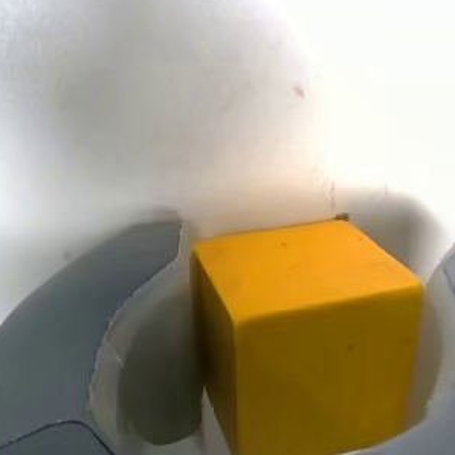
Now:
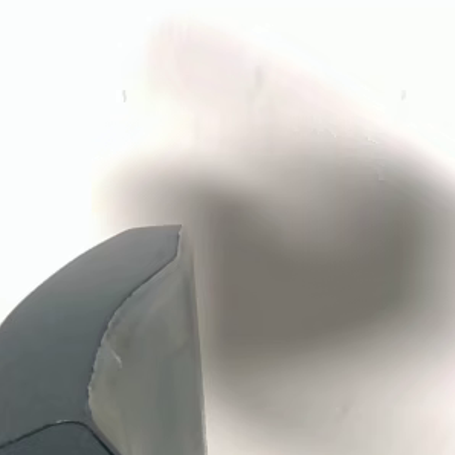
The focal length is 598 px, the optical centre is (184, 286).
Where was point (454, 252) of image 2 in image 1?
out of view
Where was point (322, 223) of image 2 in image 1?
out of view
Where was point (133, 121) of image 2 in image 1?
out of view
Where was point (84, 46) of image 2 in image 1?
out of view
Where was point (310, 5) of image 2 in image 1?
out of view
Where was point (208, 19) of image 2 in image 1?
out of view
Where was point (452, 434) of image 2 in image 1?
out of view
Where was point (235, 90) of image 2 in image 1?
out of view
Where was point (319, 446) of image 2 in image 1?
out of view
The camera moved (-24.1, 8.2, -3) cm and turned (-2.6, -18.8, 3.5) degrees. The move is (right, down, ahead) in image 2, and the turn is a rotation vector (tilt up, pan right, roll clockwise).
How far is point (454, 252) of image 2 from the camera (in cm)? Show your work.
Same point in image 1: out of view, so can't triangulate
Depth: about 22.4 cm
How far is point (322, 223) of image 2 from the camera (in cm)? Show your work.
Same point in image 1: out of view, so can't triangulate
Depth: about 22.1 cm
